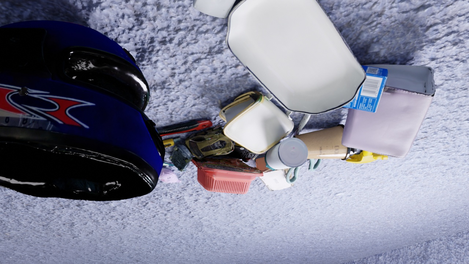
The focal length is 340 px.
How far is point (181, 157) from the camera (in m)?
0.881
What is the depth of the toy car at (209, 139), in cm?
82.2
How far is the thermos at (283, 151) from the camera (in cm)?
84.3
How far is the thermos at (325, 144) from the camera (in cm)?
84.9
